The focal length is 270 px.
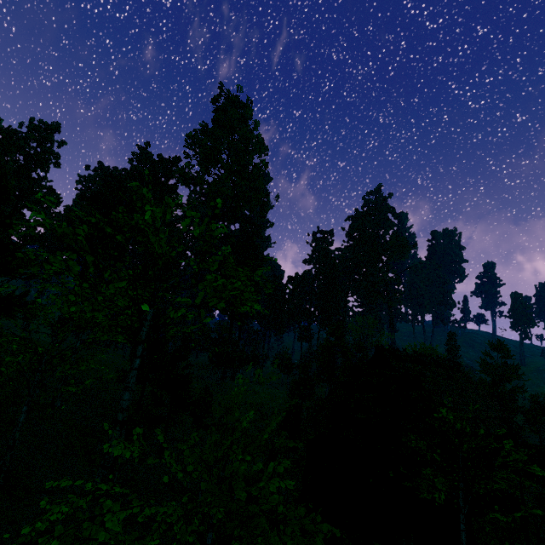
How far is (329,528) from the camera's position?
4.32m

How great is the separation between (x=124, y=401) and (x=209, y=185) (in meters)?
40.7

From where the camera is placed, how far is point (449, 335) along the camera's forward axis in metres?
62.0

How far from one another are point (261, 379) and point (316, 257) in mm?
62076

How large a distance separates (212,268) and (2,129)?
1444 inches

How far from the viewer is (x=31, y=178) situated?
40250 mm

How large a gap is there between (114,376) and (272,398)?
2823 centimetres

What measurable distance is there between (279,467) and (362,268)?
63.7 metres

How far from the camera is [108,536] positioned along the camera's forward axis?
12.3 feet

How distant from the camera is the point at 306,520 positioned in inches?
169

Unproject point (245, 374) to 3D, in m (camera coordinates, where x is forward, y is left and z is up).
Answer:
(67.69, 6.66, -25.28)

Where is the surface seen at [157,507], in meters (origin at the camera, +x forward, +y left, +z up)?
(3.58, 1.51, -3.10)

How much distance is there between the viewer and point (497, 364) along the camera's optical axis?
41.7 m

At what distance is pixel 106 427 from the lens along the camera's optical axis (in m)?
4.85

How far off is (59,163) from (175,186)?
58.0ft

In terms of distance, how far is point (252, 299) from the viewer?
41.6 feet

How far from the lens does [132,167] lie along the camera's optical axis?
162 feet

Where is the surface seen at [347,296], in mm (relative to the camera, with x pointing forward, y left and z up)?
(64312, -17585, -5728)
